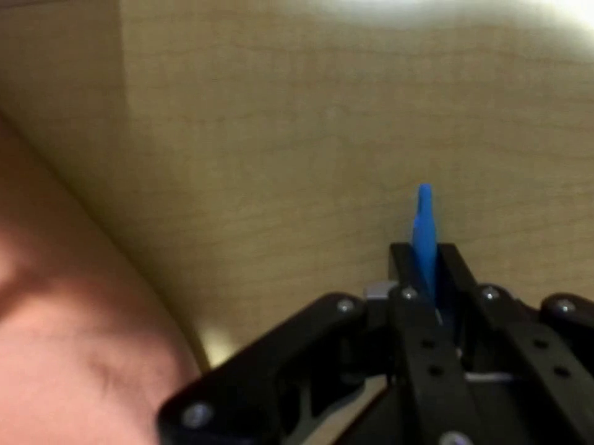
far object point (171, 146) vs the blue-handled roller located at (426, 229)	point (171, 146)
